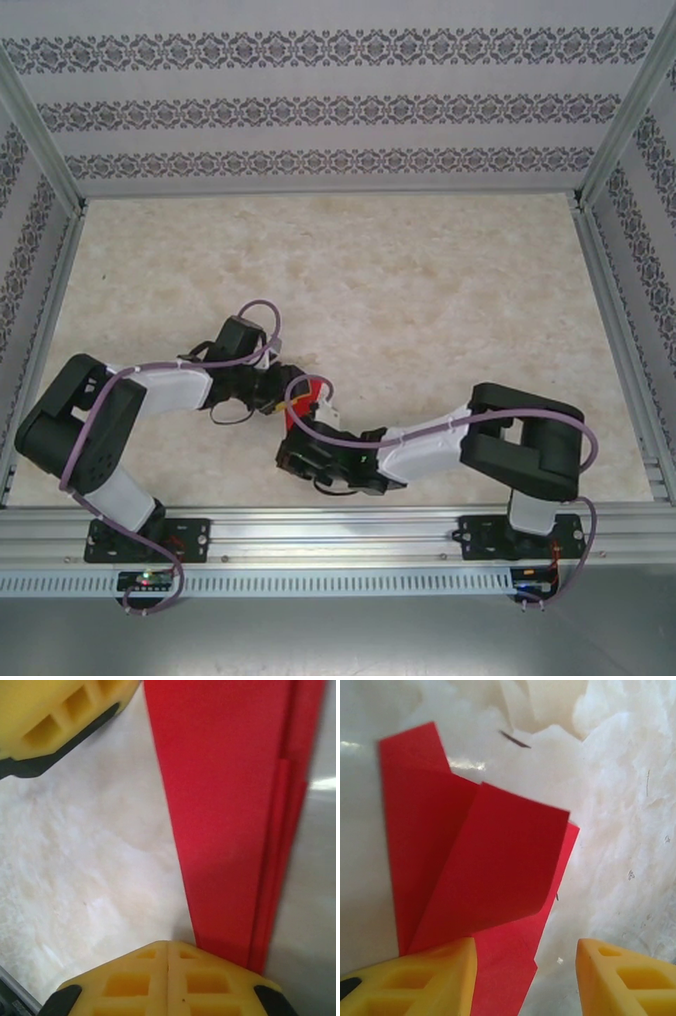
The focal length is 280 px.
Q: Compute the depth of the spot at (x=478, y=896) in camera coordinates.
Options: 87 millimeters | 363 millimeters | 740 millimeters | 178 millimeters
A: 87 millimeters
Q: Seen from the camera, which is farther off, the spot at (x=653, y=733) or the paper at (x=479, y=862)?
Options: the paper at (x=479, y=862) | the spot at (x=653, y=733)
A: the spot at (x=653, y=733)
Q: Could you check which is nearer to the camera, the spot at (x=495, y=700) or the spot at (x=604, y=891)?
Options: the spot at (x=604, y=891) | the spot at (x=495, y=700)
A: the spot at (x=495, y=700)
